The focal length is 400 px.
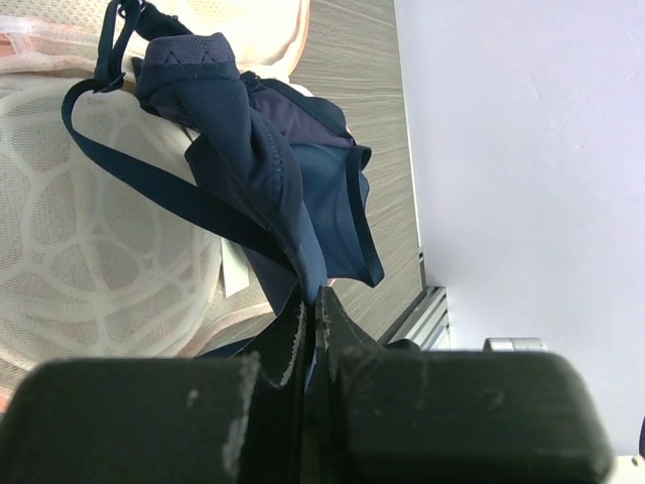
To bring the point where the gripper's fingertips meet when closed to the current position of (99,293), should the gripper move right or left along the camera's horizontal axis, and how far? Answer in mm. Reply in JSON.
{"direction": "left", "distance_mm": 117}

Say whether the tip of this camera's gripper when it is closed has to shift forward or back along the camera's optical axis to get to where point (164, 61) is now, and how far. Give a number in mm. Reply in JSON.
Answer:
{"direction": "back", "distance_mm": 42}

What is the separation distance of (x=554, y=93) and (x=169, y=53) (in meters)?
0.577

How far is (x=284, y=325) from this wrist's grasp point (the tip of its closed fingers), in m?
0.048

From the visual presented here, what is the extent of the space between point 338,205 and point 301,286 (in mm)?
171

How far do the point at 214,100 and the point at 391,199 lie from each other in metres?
0.427

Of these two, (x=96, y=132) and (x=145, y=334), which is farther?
(x=145, y=334)

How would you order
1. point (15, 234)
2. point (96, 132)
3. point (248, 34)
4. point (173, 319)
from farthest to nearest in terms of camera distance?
point (248, 34) → point (173, 319) → point (96, 132) → point (15, 234)

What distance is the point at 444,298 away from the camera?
714 mm

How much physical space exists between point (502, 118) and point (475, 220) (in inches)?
6.33

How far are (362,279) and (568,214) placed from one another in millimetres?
427

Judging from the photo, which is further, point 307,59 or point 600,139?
point 600,139

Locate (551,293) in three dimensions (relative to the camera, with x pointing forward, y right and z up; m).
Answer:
(0.618, 0.360, -0.078)

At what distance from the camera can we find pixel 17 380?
0.590 feet

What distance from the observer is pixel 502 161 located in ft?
1.950

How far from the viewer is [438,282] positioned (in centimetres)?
71.5

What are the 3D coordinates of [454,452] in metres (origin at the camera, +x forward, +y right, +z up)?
(0.029, 0.010, -0.016)

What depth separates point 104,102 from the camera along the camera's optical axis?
0.666 ft

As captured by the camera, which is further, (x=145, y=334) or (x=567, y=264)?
(x=567, y=264)

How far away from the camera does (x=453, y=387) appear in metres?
0.033

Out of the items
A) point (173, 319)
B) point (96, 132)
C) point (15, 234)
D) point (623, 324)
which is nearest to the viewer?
point (15, 234)

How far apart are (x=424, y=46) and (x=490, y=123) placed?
155 mm

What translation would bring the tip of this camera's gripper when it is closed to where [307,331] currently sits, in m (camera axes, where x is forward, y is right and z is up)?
(-0.048, -0.001, -0.004)

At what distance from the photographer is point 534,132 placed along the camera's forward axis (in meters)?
0.561

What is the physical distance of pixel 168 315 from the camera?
0.805 ft

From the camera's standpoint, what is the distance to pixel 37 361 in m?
0.187

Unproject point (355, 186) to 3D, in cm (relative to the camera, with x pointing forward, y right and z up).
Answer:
(29.9, 2.4, 4.4)
